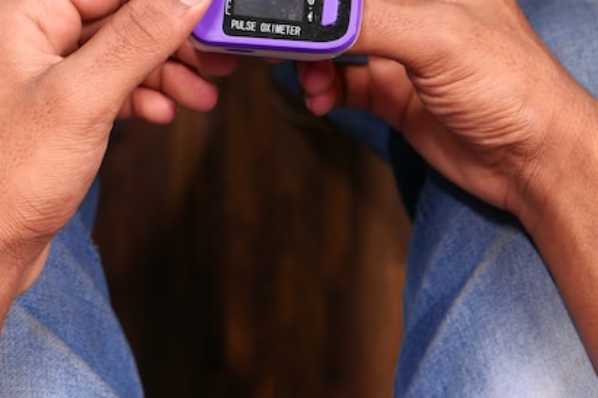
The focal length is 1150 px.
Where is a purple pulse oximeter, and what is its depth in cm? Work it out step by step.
Position in the image: (278, 9)
Edge pixels: (210, 5), (361, 15)
Apparent span = √((361 - 210)² + (15 - 5)²) = 151 px
True span ≈ 5.5 cm
Distance from the camera = focal length × true span / apparent span = 1150 × 5.5 / 151 = 41.9 cm
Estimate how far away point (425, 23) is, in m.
0.429
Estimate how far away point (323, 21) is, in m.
0.419
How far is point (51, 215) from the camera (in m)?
0.424
